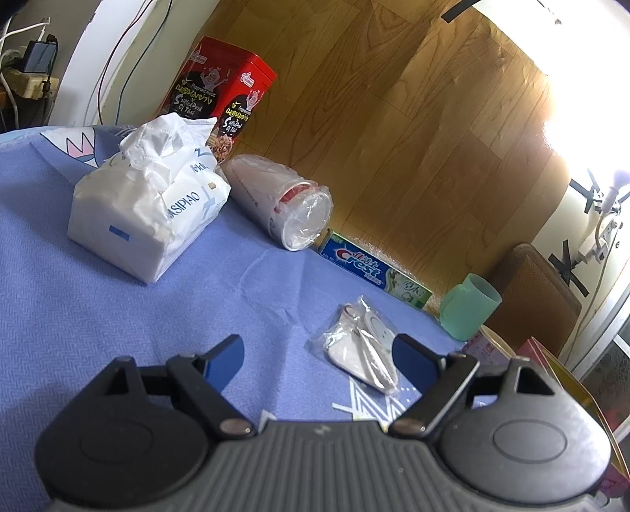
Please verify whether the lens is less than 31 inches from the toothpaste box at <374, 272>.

yes

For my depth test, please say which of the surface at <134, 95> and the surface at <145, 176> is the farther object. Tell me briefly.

The surface at <134, 95>, it's more distant.

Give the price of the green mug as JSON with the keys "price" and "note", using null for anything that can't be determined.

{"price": null, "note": "The price of the mug can't be told from the photo."}

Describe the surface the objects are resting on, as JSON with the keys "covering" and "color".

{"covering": "cloth", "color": "blue"}

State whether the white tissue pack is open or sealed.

Open, with a tissue sticking out

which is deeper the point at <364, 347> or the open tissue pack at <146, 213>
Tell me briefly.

I think the point at <364, 347>.

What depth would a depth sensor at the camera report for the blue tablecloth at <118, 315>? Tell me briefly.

About 5.2 inches from the camera.

